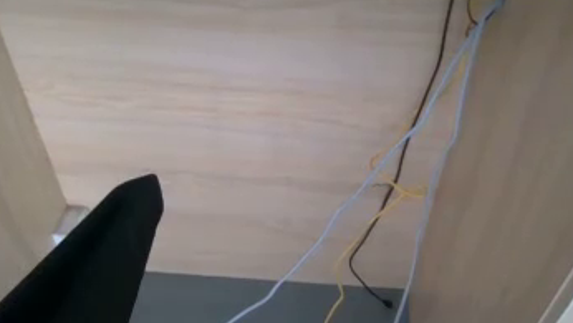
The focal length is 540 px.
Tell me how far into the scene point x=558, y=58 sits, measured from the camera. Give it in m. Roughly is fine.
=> 0.53m
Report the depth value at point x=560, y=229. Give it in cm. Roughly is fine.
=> 47cm
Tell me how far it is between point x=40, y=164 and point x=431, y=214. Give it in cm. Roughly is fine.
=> 74cm
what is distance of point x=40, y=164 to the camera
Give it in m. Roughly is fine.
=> 1.06m
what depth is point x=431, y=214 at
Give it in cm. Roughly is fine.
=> 105cm
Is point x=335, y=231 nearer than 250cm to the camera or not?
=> yes
